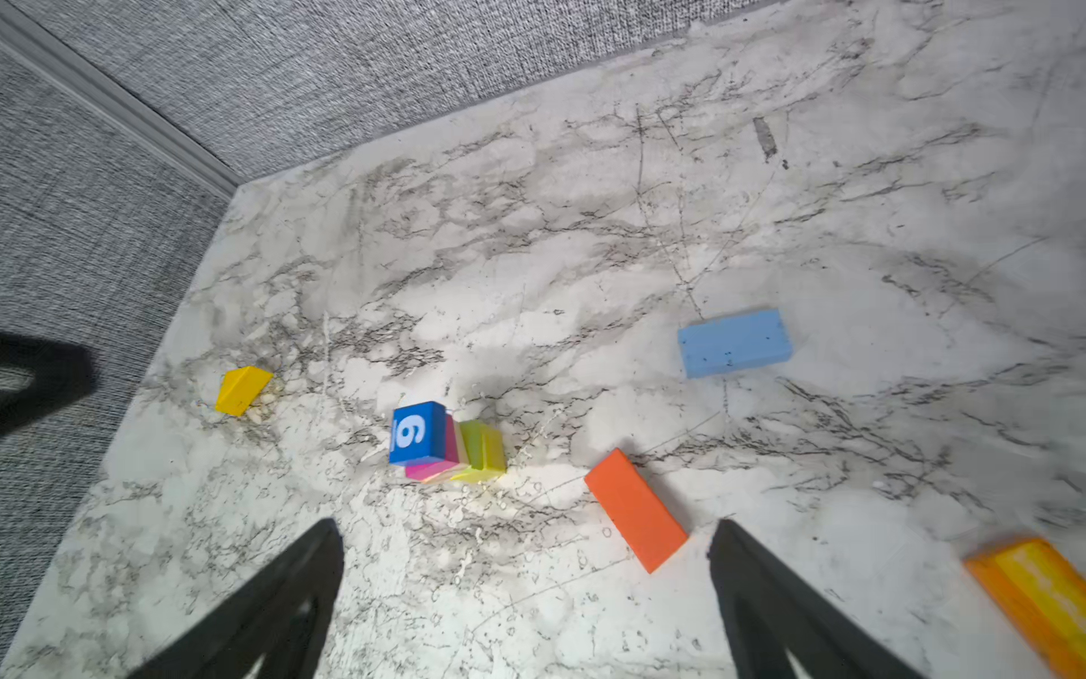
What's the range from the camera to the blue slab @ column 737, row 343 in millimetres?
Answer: 236 mm
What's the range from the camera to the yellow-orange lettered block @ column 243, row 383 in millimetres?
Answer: 419 mm
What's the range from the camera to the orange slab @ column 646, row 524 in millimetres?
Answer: 218 mm
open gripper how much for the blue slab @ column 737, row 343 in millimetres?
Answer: 32 mm
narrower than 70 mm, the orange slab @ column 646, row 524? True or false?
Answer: true
